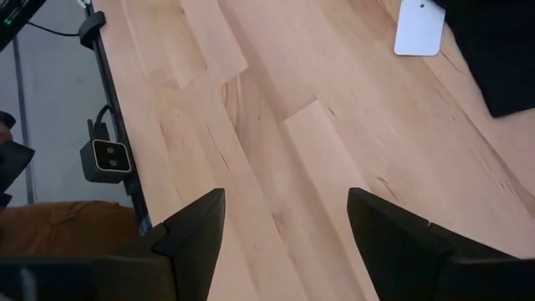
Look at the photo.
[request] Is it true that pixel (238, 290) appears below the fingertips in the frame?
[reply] Yes.
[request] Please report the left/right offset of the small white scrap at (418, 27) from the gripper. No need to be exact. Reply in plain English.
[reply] Should be 12 cm right.
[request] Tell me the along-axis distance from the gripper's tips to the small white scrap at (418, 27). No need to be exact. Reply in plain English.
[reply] Estimated 16 cm.
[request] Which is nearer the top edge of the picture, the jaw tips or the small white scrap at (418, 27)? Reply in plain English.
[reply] The small white scrap at (418, 27) is nearer the top of the picture than the jaw tips.
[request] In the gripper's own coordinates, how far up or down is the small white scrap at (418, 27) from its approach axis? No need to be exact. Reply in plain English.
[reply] It's 8 cm up.
